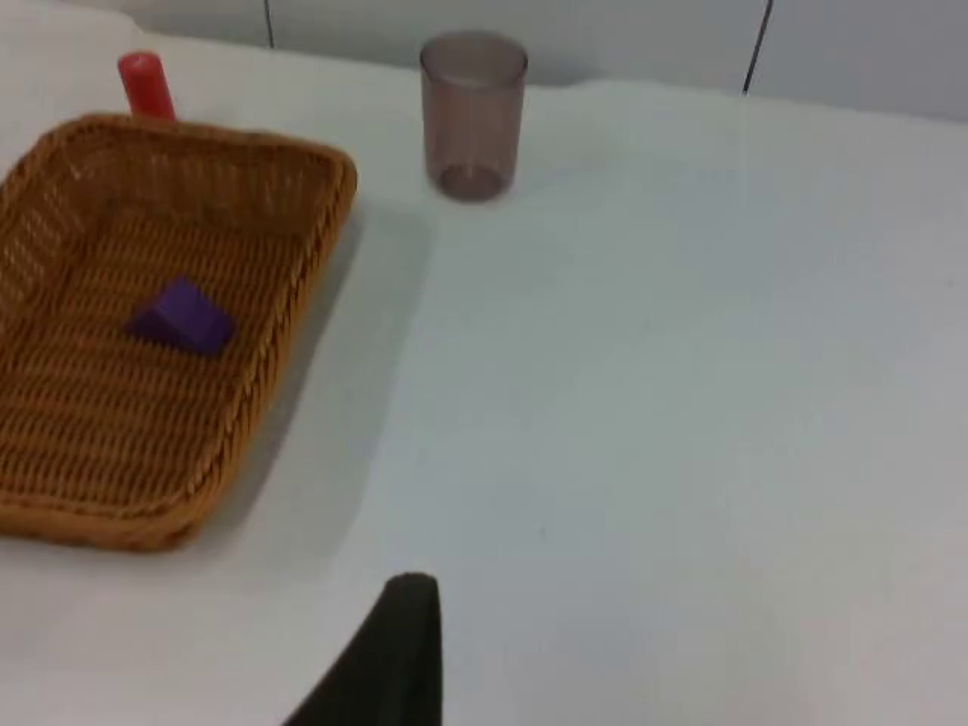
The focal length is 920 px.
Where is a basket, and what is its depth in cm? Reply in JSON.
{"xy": [99, 409], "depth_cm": 49.6}
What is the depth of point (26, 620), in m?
0.421
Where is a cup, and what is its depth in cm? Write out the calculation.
Pixel: (472, 115)
Edge pixels: (473, 31), (473, 201)
Size in pixels = 201 − 31 = 170 px
Actual size ≈ 11.0 cm
Distance from the camera = focal length × actual size / size in pixels = 920 × 11.0 / 170 = 59.5 cm
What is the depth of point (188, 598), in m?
0.431
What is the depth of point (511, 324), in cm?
56.7
